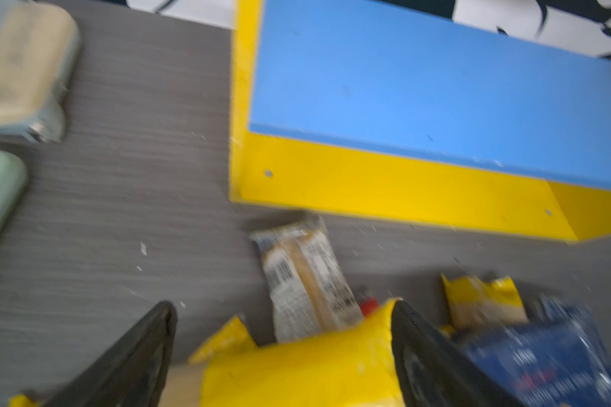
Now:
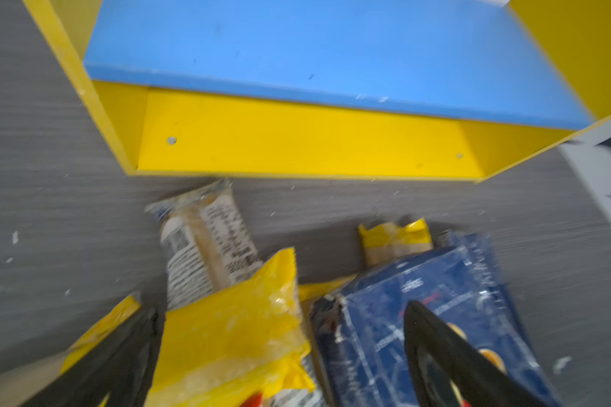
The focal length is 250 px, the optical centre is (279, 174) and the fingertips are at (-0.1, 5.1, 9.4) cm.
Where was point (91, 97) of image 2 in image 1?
[239, 144]
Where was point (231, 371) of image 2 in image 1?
out of view
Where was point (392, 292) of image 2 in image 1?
[507, 362]
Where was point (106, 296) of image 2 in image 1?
[214, 312]
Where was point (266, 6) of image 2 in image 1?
[382, 68]
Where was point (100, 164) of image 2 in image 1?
[207, 189]
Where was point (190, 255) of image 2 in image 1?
[295, 288]
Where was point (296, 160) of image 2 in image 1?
[379, 201]
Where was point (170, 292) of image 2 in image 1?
[277, 322]
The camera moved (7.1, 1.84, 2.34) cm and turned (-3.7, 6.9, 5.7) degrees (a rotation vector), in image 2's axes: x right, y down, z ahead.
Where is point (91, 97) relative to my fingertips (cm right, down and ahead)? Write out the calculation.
In image 1: (239, 144)
Lens distortion: small
Without the rotation = (239, 144) rotated by (3.7, -6.9, -5.7) degrees = (203, 132)
Shift in x = 203 - 91 = 112 px
Pixels from centre = 203 - 279 = -76 px
Depth = (focal length × move right - pixels from centre × move ahead) / shift = (250 × 7.1 - (-76) × 2.34) / 112 = (1775 - (-177.84)) / 112 = 1952.84 / 112 = 17.4 cm
Right of the camera ≈ -13.2 cm
Down from the camera ≈ -5.1 cm
Offset = (right, down, depth) - fingertips = (-13.2, -5.1, 17.4) - (-0.1, 5.1, 9.4) = (-13.1, -10.2, 8.0) cm
Would closing now pinch that exact spot? no
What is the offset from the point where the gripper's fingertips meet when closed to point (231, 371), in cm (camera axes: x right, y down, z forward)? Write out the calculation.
In image 1: out of view, so can't triangulate
Depth by eye ≈ 14.5 cm
Right of the camera ≈ -2.9 cm
Down from the camera ≈ 10.7 cm
Offset = (right, down, depth) - fingertips = (-2.9, 10.7, 14.5) - (-0.1, 5.1, 9.4) = (-2.8, 5.6, 5.1) cm
Would closing now pinch that exact spot? no
